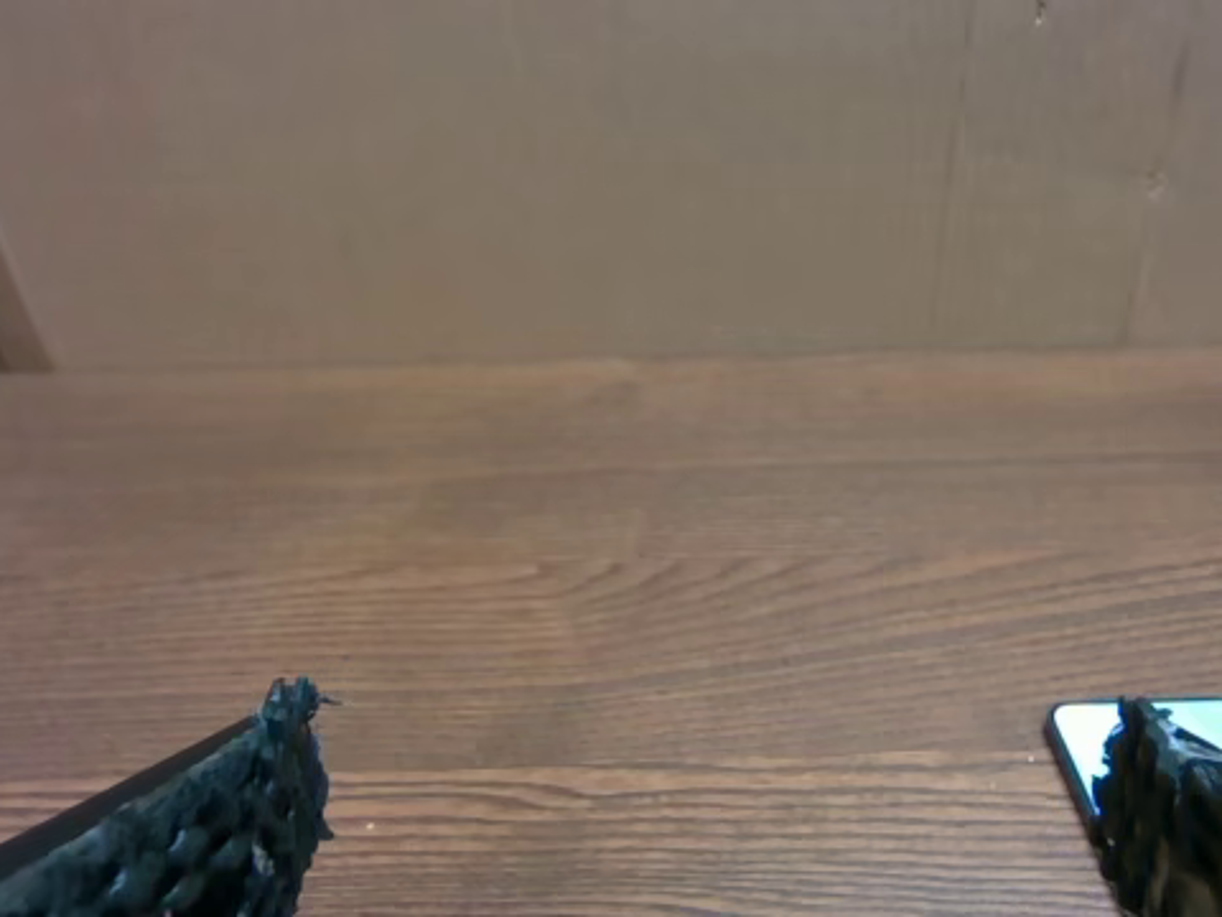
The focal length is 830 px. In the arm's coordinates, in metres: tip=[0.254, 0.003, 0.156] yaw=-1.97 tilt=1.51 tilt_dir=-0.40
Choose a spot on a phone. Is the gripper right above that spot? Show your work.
Phone: pixel (1215, 717)
Where the gripper would land: below the image
Offset right in the image ≈ 0.182 m
Offset up in the image ≈ 0.150 m
Image right, in the arm's axes = (cos(yaw), sin(yaw)) = (cos(-1.97), sin(-1.97)) = (-0.389, -0.921)
Image up, in the arm's axes = (-sin(yaw), cos(yaw)) = (0.921, -0.389)
Move = offset right · image right + offset up · image up = 0.182 · (-0.389, -0.921) + 0.150 · (0.921, -0.389) = (0.067, -0.226) m
New position = tip + move = (0.254, 0.003) + (0.067, -0.226) = (0.321, -0.223) m
Length of the move = √(0.067² + (-0.226)²) = 0.236 m
Lined up (within 0.02 m)? 0.236 ≥ 0.02, so no
